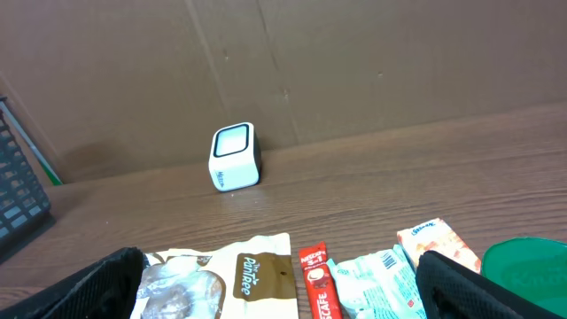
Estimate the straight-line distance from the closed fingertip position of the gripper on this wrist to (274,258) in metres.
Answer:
0.262

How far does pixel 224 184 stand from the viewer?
53.9 centimetres

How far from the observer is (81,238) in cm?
54.5

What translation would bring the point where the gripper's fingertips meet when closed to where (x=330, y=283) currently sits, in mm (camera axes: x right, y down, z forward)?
(49, 91, 192)

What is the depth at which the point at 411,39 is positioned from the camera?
506 millimetres

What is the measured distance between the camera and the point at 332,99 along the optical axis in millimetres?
589

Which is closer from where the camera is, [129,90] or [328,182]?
[328,182]

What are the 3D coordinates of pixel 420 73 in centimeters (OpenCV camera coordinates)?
(25.8, -15.8, 52.9)

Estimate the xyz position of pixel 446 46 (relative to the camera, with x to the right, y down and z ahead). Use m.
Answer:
(0.289, -0.196, 0.499)

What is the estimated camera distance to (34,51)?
2.313ft

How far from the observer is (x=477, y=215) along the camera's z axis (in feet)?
1.071

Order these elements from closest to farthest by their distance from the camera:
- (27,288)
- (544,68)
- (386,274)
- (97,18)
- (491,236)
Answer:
1. (386,274)
2. (491,236)
3. (27,288)
4. (544,68)
5. (97,18)

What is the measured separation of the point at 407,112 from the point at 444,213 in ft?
0.910

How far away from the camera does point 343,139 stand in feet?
2.015

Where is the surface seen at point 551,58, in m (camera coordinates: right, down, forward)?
(0.451, -0.167, 0.475)

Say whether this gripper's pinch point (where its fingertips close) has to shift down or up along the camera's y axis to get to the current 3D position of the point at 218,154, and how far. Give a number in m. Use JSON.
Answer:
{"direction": "up", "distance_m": 0.042}

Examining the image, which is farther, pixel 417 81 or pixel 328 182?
pixel 417 81

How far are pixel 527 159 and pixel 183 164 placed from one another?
701mm

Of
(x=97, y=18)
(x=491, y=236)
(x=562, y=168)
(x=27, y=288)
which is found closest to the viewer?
(x=491, y=236)

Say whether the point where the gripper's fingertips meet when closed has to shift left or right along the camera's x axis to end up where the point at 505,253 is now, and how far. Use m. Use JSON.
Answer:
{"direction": "right", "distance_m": 0.146}

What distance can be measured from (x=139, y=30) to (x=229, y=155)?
1.150 ft

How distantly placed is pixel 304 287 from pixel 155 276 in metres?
0.185

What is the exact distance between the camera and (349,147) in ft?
1.874

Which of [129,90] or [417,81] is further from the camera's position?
[129,90]

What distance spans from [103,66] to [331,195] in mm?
618

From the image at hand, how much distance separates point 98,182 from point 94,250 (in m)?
0.398

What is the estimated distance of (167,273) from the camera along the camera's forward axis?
35.2 centimetres
